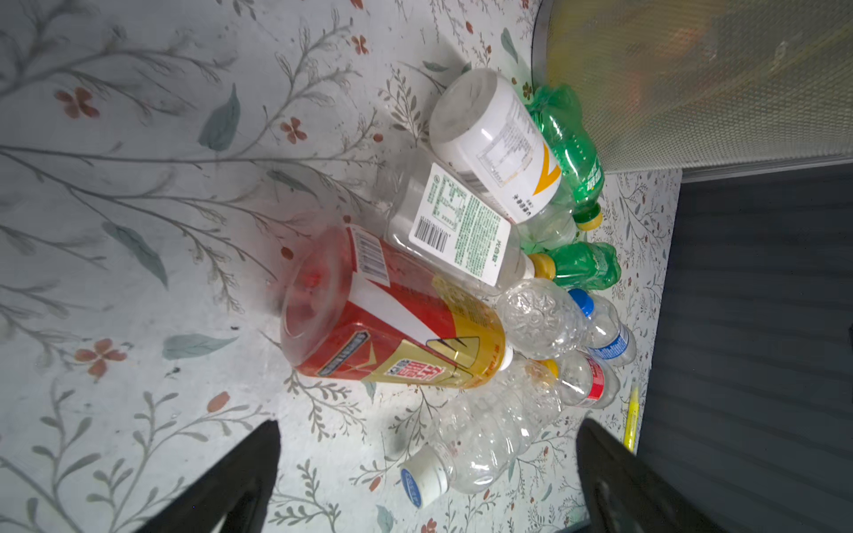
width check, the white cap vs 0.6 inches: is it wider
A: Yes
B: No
A
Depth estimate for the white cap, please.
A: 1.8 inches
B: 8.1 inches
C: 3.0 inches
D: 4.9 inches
B
